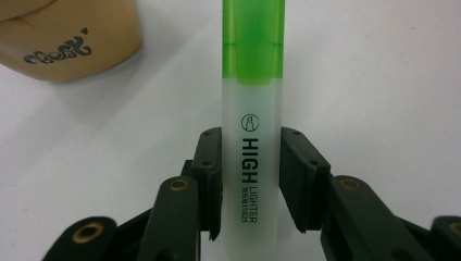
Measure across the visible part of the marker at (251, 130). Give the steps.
True span ≈ 2.1 cm
Opposite edges: (222, 130), (279, 130)
Apparent span = 279 − 222 = 57 px
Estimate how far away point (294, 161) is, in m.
0.08
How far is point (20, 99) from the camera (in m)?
0.16
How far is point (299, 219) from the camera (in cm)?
7.8
